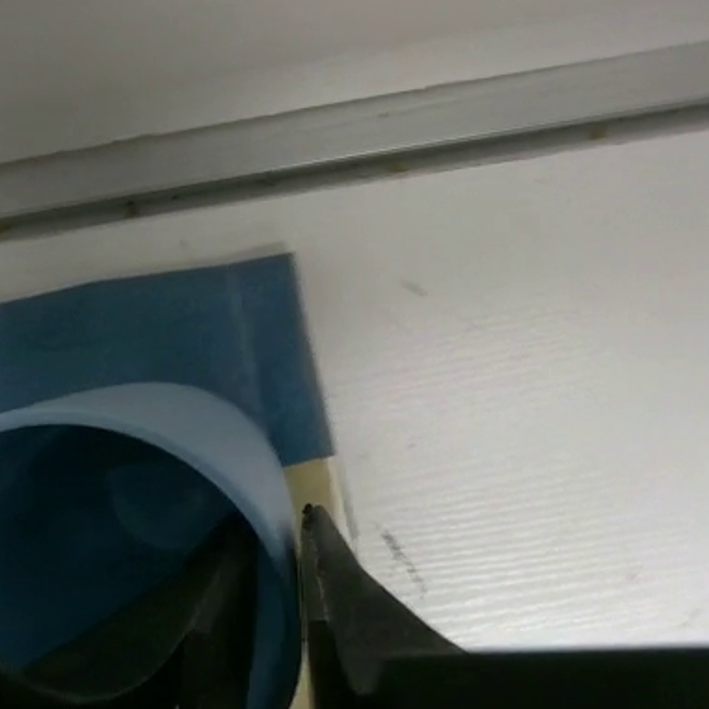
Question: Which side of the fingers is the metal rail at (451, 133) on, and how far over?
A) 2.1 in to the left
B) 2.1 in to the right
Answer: B

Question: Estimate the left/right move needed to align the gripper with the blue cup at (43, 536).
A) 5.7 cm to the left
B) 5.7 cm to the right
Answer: A

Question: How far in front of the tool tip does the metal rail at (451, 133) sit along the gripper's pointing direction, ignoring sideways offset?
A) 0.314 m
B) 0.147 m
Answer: B

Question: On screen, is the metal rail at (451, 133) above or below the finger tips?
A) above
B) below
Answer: A

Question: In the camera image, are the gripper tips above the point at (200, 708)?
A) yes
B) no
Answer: A

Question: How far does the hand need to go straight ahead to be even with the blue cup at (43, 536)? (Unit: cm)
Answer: 1.2 cm

